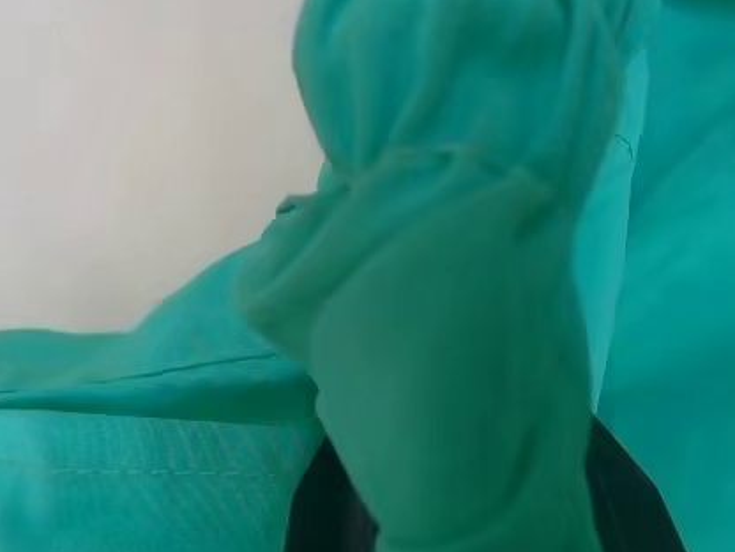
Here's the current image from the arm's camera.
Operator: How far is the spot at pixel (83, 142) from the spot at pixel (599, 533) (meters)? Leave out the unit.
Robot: 0.248
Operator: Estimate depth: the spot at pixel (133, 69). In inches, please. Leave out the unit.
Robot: 10.8
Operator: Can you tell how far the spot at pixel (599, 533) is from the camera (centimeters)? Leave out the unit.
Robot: 6.6
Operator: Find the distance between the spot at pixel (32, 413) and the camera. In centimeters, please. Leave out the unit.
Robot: 10.1
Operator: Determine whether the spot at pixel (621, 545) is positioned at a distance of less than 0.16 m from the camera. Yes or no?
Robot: yes
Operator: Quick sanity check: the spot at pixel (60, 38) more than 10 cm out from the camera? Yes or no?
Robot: yes
